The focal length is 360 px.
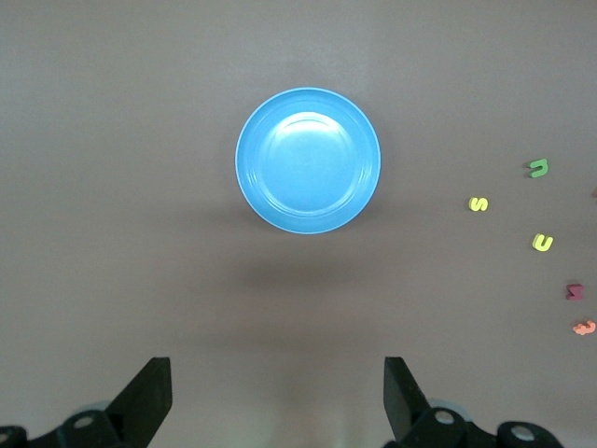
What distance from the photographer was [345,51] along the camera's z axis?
1.577 feet

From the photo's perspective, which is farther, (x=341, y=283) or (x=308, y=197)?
(x=341, y=283)

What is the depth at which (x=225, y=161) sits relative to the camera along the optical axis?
0.516m

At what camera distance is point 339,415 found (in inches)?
24.48

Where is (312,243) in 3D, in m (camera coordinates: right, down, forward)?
(0.017, 0.023, 0.545)

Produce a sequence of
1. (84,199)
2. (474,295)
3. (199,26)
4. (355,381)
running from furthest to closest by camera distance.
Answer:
(355,381) → (474,295) → (84,199) → (199,26)

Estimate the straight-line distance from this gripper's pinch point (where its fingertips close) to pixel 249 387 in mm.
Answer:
495

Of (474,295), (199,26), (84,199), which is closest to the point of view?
(199,26)

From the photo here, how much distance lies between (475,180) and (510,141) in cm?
7.1

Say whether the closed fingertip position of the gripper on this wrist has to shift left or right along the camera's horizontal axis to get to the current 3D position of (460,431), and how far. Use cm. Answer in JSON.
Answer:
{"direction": "right", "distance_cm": 5.4}

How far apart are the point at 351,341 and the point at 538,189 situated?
14.33 inches

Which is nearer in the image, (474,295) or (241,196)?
(241,196)

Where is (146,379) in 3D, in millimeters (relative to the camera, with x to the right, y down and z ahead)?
(-56, 54, 129)

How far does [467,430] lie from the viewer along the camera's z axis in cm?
9.9

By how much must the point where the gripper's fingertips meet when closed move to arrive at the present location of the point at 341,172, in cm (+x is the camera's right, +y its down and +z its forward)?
(6.8, -14.1, 34.8)

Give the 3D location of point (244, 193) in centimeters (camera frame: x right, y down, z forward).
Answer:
(-7.9, -4.8, 50.3)

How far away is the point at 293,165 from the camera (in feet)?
1.678

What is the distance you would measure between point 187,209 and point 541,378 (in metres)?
0.643

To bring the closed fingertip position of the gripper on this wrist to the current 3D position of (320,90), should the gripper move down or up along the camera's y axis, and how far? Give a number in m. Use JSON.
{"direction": "up", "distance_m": 0.241}

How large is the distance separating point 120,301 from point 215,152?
284 mm

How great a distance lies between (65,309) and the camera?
22.53 inches

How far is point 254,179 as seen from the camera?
51.0cm

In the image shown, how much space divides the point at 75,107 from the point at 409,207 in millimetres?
494

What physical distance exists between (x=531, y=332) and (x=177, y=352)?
1.898ft

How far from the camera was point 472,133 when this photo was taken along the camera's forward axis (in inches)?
19.94

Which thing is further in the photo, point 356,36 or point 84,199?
point 84,199

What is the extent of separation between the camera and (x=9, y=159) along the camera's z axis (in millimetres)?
514
